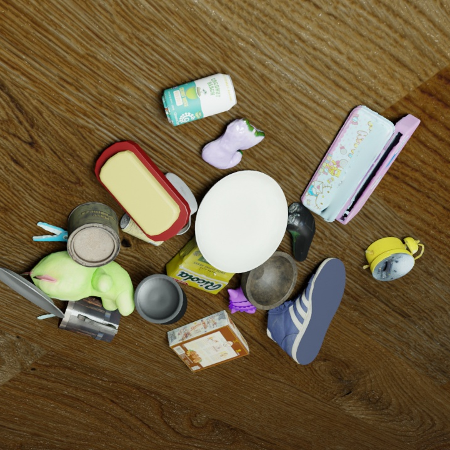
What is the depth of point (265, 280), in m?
1.106
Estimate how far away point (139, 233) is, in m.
1.010
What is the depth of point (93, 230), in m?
0.951
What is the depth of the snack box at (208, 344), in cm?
131.2
